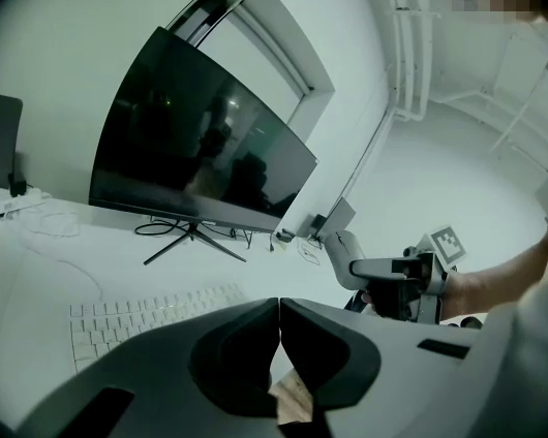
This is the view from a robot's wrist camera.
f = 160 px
distance from camera to the point at column 379, row 121, in m? -> 1.550 meters.
Depth of the point at column 395, row 238 minus depth of the point at column 245, row 241, in m? -> 0.896 meters.
How far is the point at column 173, row 213 from where the picture was taken, in m? -> 0.357 meters.
am i right that the point at column 168, row 216 is further from camera than the point at column 154, row 323
True or false? -> True.
